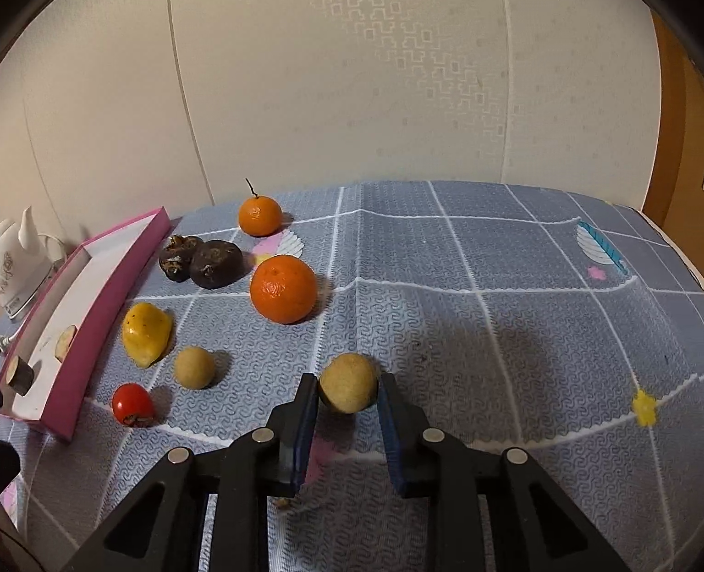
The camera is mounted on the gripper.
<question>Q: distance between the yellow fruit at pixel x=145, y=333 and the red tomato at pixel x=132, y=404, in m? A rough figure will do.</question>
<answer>That's roughly 0.05 metres.</answer>
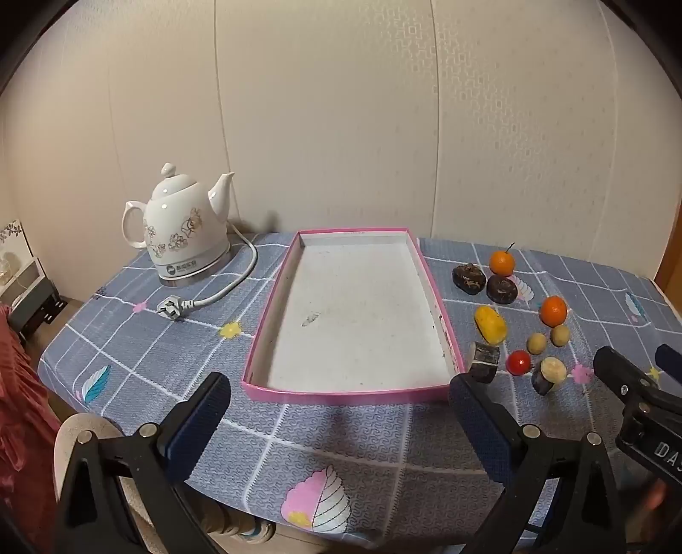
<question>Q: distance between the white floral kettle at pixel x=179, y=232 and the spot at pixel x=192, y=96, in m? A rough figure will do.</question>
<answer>That's roughly 0.31 metres.</answer>
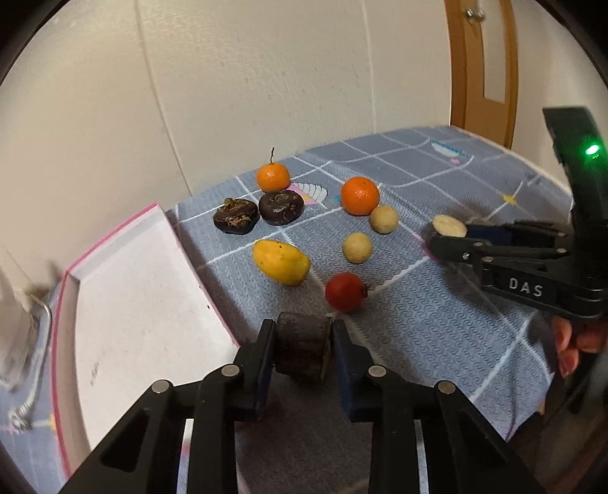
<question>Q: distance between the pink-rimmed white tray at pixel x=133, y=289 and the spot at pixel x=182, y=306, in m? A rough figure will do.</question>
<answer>That's roughly 0.08 metres.</answer>
